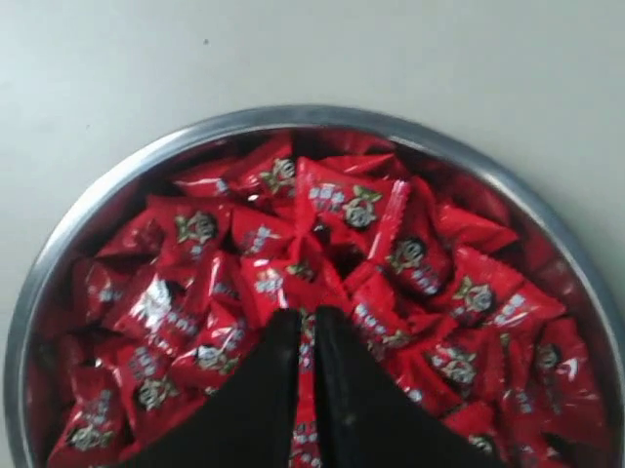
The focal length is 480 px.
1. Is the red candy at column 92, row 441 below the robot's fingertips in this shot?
yes
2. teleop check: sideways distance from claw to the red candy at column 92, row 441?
left 0.087 m
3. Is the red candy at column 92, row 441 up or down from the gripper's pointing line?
down
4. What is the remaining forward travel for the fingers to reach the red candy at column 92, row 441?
around 0.050 m
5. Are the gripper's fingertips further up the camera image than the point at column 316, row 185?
no
